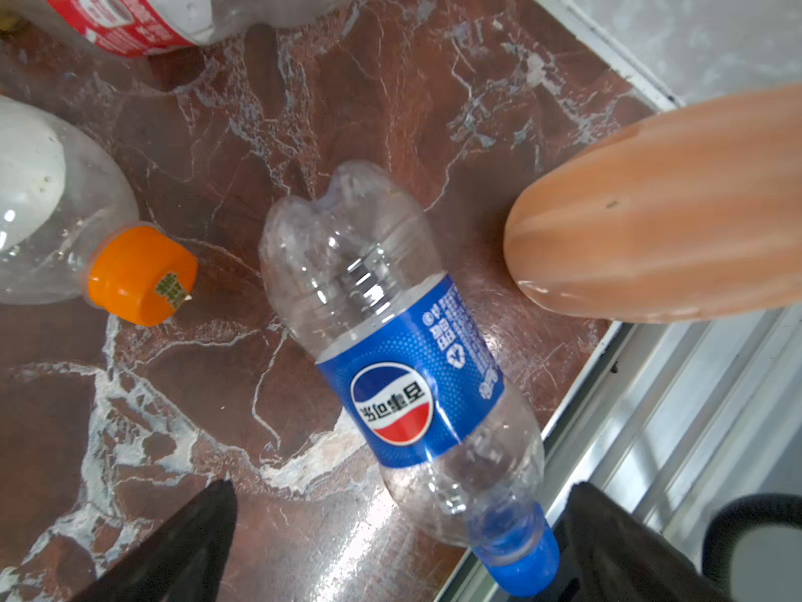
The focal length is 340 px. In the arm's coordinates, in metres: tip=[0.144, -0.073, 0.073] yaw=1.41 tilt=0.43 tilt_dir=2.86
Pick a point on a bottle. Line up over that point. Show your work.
Bottle: pixel (396, 339)
Going straight down, the gripper lands at: (396, 467)
Error right in the picture ≈ 0.000 m
Error up in the picture ≈ 0.040 m
Picture right, in the arm's axes = (cos(yaw), sin(yaw)) = (cos(1.41), sin(1.41)) = (0.160, 0.987)
Picture up, in the arm's axes = (-sin(yaw), cos(yaw)) = (-0.987, 0.160)
Move = error right × picture right + error up × picture up = 0.000 × (0.160, 0.987) + 0.040 × (-0.987, 0.160) = (-0.039, 0.006) m
New position = tip + move = (0.144, -0.073) + (-0.039, 0.006) = (0.105, -0.067) m
Distance to move = √((-0.039)² + 0.006²) = 0.039 m
Lined up already (within 0.02 m)? 0.039 ≥ 0.02, so no
